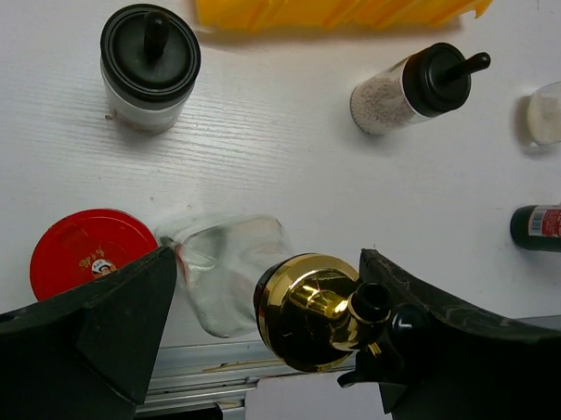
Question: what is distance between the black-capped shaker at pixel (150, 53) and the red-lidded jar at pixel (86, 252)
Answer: About 12.5 centimeters

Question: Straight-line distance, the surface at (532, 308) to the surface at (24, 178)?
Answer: About 64.9 centimeters

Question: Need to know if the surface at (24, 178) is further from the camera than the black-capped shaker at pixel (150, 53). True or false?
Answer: True

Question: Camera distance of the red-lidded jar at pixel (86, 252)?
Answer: About 19.2 centimeters

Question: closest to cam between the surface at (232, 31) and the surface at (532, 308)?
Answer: The surface at (232, 31)

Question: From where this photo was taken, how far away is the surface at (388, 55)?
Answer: About 43.8 centimeters

